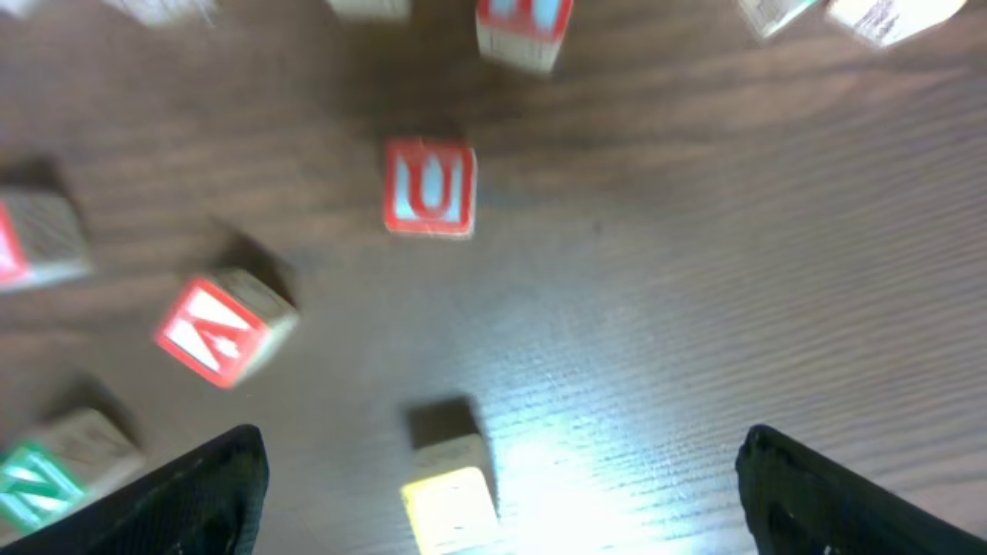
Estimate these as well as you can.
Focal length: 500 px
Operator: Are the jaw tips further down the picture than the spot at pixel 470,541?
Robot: no
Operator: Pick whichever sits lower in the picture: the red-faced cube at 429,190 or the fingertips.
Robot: the fingertips
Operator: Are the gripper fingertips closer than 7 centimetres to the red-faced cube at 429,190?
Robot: no
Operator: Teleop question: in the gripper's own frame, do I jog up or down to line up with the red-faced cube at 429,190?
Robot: up
